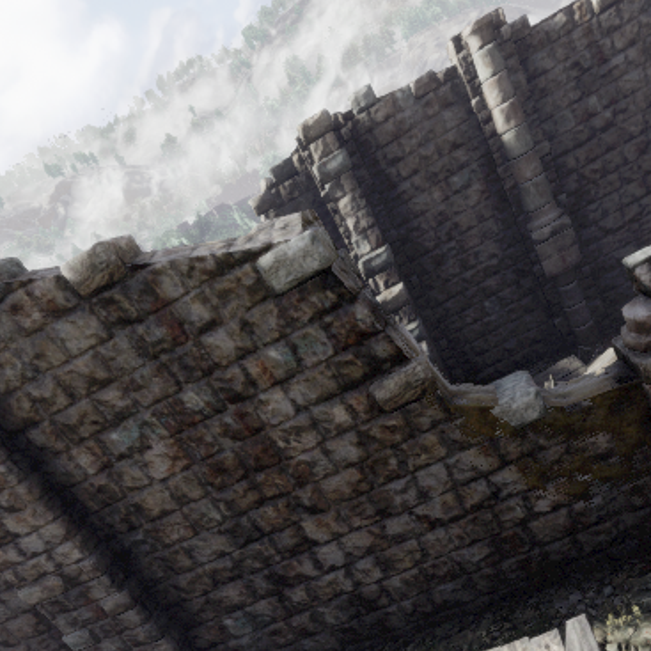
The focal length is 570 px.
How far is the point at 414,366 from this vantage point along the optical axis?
22.2 ft

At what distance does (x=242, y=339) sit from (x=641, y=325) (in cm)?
473

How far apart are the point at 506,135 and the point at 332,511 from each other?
1062cm

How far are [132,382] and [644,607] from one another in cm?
705

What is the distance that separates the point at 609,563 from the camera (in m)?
7.25

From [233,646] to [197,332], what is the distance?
16.8 ft

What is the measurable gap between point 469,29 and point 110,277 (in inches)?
423

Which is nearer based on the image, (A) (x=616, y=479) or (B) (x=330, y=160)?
(A) (x=616, y=479)

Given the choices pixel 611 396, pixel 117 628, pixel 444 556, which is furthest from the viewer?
pixel 117 628

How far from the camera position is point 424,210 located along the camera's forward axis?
15445mm

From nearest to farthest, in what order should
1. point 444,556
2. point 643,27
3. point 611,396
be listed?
point 611,396
point 444,556
point 643,27

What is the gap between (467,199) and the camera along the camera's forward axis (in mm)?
15220

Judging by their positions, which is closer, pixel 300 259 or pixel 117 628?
pixel 300 259

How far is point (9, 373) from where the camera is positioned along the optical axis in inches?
296

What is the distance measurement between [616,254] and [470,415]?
34.9 ft

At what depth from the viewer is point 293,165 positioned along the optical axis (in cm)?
1555

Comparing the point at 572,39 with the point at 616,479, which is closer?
the point at 616,479

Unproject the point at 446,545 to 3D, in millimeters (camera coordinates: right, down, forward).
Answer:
(1702, 3099, 7485)

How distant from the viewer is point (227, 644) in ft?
27.8

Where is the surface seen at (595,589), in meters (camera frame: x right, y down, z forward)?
(3.67, 3.58, 6.90)

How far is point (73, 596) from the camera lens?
7996 millimetres

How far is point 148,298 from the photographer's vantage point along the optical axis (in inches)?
277

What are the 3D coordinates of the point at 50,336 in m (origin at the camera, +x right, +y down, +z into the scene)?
(-3.24, 0.19, 7.31)
